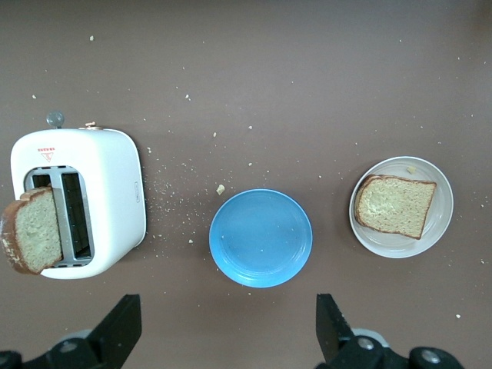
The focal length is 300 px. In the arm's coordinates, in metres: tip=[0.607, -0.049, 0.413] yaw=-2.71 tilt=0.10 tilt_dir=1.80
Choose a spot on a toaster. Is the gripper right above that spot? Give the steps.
Toaster: pixel (89, 163)
Where the gripper would land: (247, 180)
Error right in the image ≈ -0.216 m
Error up in the image ≈ 0.053 m
Image right, in the arm's axes = (cos(yaw), sin(yaw)) = (cos(-2.71), sin(-2.71)) = (-0.908, -0.418)
Image up, in the arm's axes = (-sin(yaw), cos(yaw)) = (0.418, -0.908)
Move = error right × image right + error up × image up = -0.216 × (-0.908, -0.418) + 0.053 × (0.418, -0.908) = (0.218, 0.042) m
New position = tip + move = (0.607, -0.049) + (0.218, 0.042) = (0.825, -0.007) m
Length of the move = √(0.218² + 0.042²) = 0.222 m
Lined up (within 0.02 m)? 0.222 ≥ 0.02, so no
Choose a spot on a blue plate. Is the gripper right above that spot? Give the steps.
Blue plate: pixel (260, 240)
Where the gripper would land: (247, 180)
Error right in the image ≈ 0.023 m
Error up in the image ≈ -0.118 m
Image right, in the arm's axes = (cos(yaw), sin(yaw)) = (cos(-2.71), sin(-2.71)) = (-0.908, -0.418)
Image up, in the arm's axes = (-sin(yaw), cos(yaw)) = (0.418, -0.908)
Move = error right × image right + error up × image up = 0.023 × (-0.908, -0.418) + (-0.118) × (0.418, -0.908) = (-0.070, 0.098) m
New position = tip + move = (0.607, -0.049) + (-0.070, 0.098) = (0.537, 0.049) m
Length of the move = √((-0.070)² + 0.098²) = 0.120 m
Lined up (within 0.02 m)? 0.120 ≥ 0.02, so no
